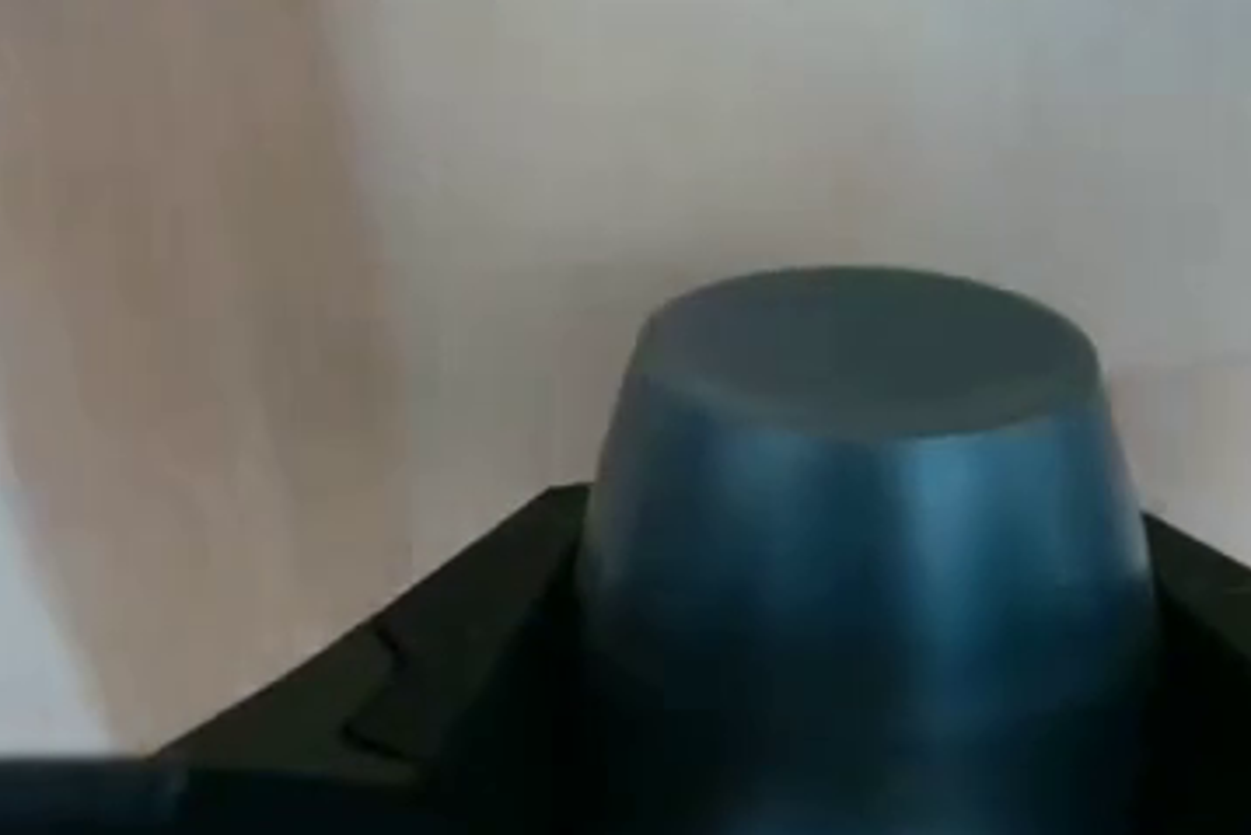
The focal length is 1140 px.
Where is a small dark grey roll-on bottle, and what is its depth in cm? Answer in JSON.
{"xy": [871, 595], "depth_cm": 6.9}
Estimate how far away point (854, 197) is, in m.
0.114
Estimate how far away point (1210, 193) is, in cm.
11.9
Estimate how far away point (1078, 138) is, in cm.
11.5
